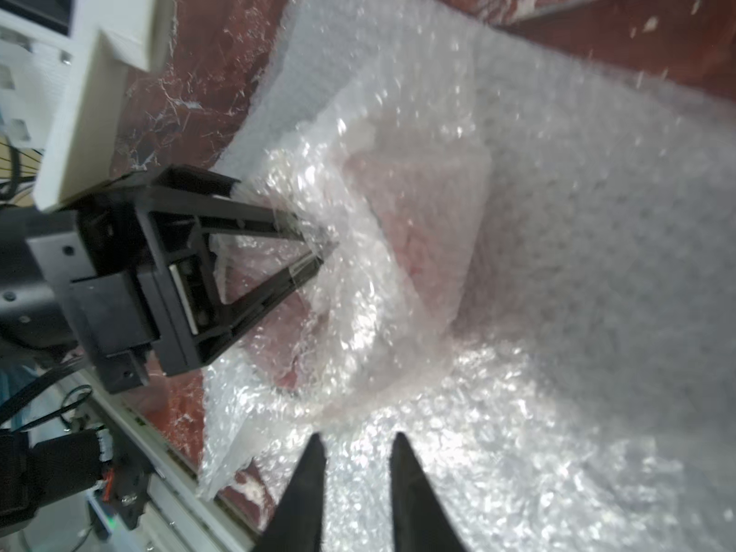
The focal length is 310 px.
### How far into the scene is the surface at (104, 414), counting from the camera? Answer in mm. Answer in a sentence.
The z-distance from the camera to the surface at (104, 414) is 381 mm.

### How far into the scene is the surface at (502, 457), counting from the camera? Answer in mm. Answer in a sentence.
The z-distance from the camera to the surface at (502, 457) is 166 mm.

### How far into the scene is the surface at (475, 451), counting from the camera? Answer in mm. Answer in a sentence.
The z-distance from the camera to the surface at (475, 451) is 172 mm.

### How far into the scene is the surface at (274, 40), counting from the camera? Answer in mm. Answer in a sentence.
The z-distance from the camera to the surface at (274, 40) is 275 mm.

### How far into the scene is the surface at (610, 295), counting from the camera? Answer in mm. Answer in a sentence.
The z-distance from the camera to the surface at (610, 295) is 149 mm.

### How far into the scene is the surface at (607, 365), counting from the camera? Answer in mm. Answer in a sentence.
The z-distance from the camera to the surface at (607, 365) is 148 mm.

